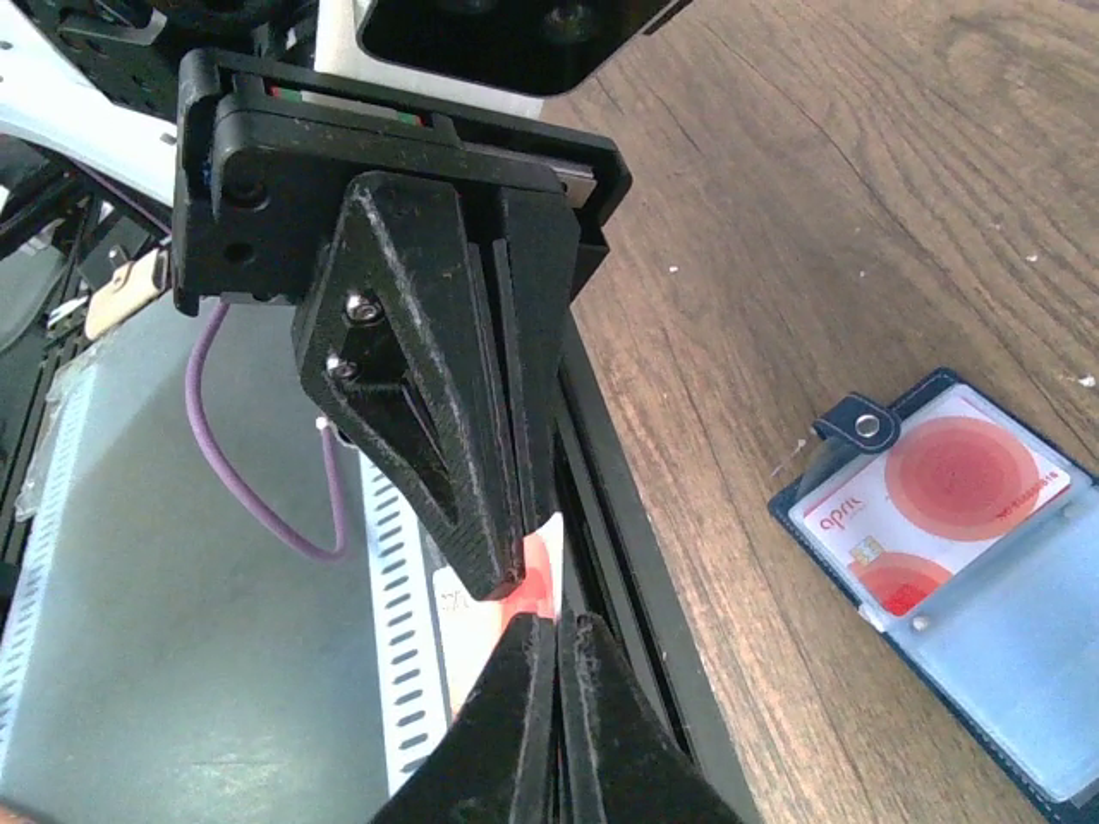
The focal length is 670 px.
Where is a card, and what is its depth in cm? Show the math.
Location: (914, 514)
Edge pixels: (841, 567), (1020, 428)
Size in the image = sqrt((1020 - 841)**2 + (567 - 428)**2) = 227 px
Actual size ~ 9.2 cm
Distance = focal length * actual size / size in the image = 670 * 9.2 / 227 = 27.2 cm
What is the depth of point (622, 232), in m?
0.44
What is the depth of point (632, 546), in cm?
33.9
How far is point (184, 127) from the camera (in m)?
0.12
